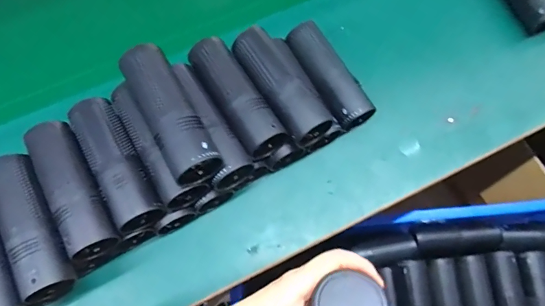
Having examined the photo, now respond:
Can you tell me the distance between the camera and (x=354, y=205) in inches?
21.25

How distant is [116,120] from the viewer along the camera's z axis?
485mm

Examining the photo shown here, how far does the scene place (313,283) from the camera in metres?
0.303

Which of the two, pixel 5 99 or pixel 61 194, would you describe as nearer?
pixel 61 194

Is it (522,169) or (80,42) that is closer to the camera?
(80,42)

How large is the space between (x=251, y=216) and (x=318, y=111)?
17.1 cm

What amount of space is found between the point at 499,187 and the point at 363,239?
17.31 inches

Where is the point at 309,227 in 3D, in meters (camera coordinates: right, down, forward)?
(0.050, 0.100, 0.540)

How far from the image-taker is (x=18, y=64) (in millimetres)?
710

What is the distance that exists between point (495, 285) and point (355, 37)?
49.8 centimetres

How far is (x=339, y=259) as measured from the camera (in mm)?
314

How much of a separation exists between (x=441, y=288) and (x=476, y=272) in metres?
0.073

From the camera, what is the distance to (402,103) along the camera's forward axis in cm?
60.9

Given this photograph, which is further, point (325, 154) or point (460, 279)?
point (460, 279)

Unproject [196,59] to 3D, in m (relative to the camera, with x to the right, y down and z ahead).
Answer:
(-0.098, -0.121, 0.521)

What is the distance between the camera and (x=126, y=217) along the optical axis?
0.437 m

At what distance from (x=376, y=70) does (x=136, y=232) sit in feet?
1.383

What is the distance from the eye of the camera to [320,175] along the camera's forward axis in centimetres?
55.7

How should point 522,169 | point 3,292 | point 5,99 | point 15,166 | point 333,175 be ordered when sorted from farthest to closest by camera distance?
point 522,169 > point 5,99 > point 333,175 > point 15,166 > point 3,292

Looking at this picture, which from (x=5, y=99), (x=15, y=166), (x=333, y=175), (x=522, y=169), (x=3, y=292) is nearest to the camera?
(x=3, y=292)

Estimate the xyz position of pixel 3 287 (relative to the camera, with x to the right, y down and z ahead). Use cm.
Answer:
(-28.2, 14.0, 42.2)

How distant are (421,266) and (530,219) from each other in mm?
334

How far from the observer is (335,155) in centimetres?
57.0
